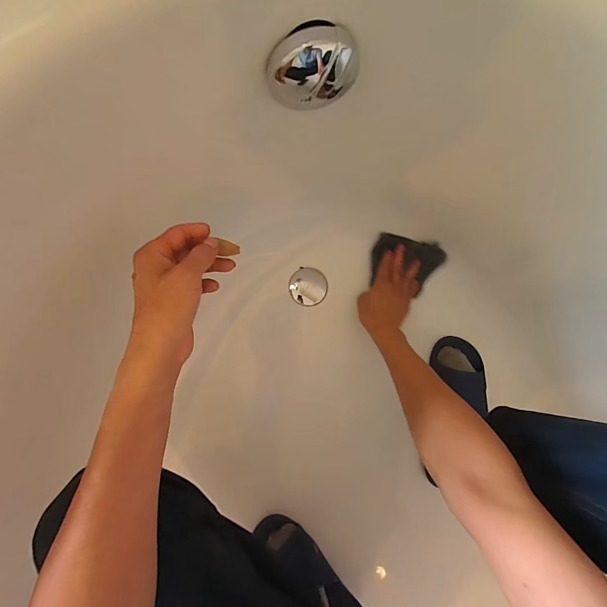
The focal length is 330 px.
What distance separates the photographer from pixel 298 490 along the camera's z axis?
25.67 inches

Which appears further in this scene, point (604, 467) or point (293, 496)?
point (293, 496)

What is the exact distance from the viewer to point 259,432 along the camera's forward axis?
65.8 centimetres

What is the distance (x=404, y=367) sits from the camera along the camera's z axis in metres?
0.469

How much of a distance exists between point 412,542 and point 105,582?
55.6cm

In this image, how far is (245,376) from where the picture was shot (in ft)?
2.146

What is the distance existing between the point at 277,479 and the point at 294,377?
19.5 cm

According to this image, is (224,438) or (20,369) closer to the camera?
(20,369)

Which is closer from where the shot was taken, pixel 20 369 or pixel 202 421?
pixel 20 369

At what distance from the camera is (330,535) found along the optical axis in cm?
63.2

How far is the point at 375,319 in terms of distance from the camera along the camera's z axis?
1.749 ft

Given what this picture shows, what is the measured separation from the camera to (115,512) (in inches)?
9.95

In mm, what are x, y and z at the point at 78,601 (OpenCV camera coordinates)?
(-155, 206, 231)

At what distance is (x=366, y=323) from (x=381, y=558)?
1.445 ft

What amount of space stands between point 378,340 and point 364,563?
0.425 meters

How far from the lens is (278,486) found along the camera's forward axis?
0.647 m

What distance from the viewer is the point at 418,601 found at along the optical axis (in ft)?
1.891

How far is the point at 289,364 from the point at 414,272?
0.303m

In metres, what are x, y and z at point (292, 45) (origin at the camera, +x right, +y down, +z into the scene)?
(-0.009, -0.205, 0.265)

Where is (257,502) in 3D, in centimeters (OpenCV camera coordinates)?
(-8.5, 37.4, 62.7)

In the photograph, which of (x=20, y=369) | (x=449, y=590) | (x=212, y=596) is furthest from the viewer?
(x=449, y=590)

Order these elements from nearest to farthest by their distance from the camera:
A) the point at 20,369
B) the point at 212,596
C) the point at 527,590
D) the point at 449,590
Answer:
the point at 527,590 < the point at 212,596 < the point at 20,369 < the point at 449,590

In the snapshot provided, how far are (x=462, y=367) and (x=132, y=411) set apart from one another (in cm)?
53.7
